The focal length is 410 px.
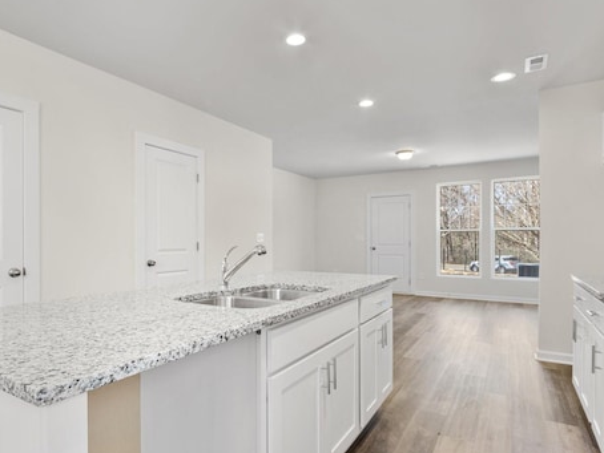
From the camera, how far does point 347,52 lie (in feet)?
9.72

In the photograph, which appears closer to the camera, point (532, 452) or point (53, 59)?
point (532, 452)

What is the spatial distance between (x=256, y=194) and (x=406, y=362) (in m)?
2.61

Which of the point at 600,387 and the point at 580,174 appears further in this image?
the point at 580,174

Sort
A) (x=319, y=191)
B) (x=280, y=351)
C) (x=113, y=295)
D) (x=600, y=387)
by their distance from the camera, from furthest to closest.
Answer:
(x=319, y=191) → (x=600, y=387) → (x=113, y=295) → (x=280, y=351)

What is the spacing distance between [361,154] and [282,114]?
2.43m

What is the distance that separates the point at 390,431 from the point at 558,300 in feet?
7.39

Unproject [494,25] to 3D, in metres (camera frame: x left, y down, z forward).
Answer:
(-1.16, -1.22, 2.65)

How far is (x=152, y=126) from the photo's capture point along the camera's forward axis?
11.8 ft

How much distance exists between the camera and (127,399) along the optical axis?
54.6 inches

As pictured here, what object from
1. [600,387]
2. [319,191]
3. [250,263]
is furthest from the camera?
[319,191]

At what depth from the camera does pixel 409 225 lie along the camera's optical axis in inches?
320

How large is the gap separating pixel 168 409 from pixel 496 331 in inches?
182

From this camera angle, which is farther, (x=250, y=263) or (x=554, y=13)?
(x=250, y=263)

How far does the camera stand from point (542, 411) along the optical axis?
277 cm

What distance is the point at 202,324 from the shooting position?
118 cm

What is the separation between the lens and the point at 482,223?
24.8 feet

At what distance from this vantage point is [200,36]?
2668 mm

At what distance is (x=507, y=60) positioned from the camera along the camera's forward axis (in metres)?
3.18

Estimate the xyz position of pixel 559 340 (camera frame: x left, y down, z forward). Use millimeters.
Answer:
(-2251, 1016, 3807)

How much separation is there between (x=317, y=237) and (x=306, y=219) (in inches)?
22.7

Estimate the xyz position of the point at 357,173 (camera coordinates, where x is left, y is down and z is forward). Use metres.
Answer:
(-1.08, -1.07, 8.45)

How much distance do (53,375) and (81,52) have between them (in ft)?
9.22
